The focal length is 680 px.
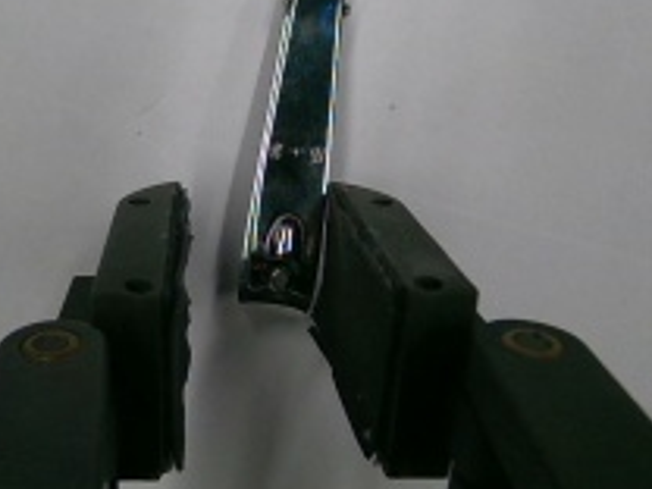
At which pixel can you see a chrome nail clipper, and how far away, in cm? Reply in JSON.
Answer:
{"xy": [296, 133], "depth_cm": 10.7}

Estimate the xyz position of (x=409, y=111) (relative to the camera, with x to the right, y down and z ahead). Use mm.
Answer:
(13, -22, 118)

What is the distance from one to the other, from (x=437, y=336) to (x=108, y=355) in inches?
1.37

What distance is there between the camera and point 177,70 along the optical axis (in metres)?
0.11

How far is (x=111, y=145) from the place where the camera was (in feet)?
0.36

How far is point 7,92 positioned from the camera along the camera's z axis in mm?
105

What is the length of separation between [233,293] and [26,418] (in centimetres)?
5.9

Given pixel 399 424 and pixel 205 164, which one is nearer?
pixel 399 424

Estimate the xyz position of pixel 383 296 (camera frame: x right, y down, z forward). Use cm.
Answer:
(0.6, 0.6, 7.8)

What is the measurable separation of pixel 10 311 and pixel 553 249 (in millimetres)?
93

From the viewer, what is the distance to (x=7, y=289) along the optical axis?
0.350 ft

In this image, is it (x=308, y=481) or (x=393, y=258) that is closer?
(x=393, y=258)

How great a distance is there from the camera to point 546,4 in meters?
0.12

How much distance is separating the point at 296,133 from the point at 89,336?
0.167 ft

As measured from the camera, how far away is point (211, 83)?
11.1 cm

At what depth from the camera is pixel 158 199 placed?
0.09 meters

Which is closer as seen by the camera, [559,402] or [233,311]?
[559,402]

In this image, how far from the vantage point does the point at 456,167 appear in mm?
120
